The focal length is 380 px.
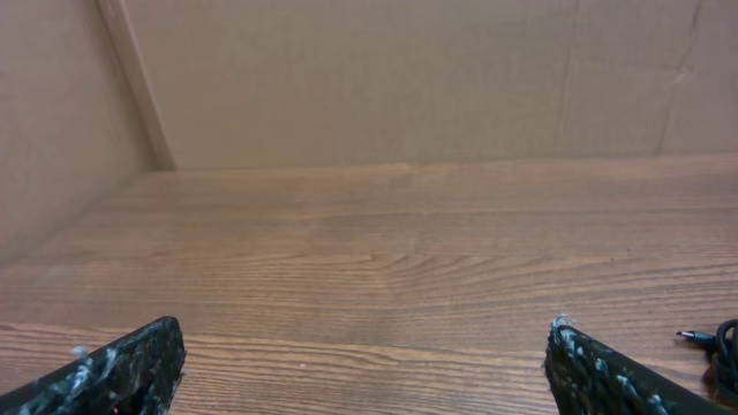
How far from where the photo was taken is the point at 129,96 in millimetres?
659

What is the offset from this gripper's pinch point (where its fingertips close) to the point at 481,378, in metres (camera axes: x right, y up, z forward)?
(0.081, -0.089, 0.173)

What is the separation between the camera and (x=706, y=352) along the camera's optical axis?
26.7 centimetres

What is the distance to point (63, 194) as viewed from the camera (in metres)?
0.559

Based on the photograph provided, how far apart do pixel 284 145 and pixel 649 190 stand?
0.539 m

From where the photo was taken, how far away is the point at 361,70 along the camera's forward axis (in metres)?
0.569

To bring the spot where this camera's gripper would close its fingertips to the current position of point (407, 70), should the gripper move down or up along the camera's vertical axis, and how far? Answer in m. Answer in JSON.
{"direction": "up", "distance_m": 0.238}

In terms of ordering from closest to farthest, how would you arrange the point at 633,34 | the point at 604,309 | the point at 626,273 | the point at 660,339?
the point at 660,339
the point at 604,309
the point at 626,273
the point at 633,34

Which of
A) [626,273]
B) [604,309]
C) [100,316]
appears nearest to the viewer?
[604,309]

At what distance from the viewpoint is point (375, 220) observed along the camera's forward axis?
18.63 inches

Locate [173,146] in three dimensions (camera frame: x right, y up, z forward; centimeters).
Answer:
(-36.1, 11.2, 68.5)

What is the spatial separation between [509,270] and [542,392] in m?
0.131

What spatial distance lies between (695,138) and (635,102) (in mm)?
107

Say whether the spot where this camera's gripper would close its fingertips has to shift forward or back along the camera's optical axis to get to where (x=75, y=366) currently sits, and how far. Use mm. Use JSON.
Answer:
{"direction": "back", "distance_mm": 29}

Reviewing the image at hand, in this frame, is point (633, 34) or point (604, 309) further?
point (633, 34)

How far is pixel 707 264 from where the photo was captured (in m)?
0.343

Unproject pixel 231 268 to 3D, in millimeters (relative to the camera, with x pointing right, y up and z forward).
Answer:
(-156, -67, 419)

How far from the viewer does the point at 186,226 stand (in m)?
0.515

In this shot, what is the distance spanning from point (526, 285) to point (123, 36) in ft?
2.298

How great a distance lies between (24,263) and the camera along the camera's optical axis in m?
0.475

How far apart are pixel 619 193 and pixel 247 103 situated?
1.849 ft

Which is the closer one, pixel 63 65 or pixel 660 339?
pixel 660 339

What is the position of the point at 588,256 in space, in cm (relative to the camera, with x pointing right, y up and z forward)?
(21.7, -4.8, 37.0)

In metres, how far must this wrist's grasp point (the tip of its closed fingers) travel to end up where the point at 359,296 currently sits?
0.266

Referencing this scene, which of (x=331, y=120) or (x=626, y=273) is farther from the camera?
(x=331, y=120)

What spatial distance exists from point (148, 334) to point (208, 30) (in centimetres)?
61.7

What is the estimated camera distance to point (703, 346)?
0.271 meters
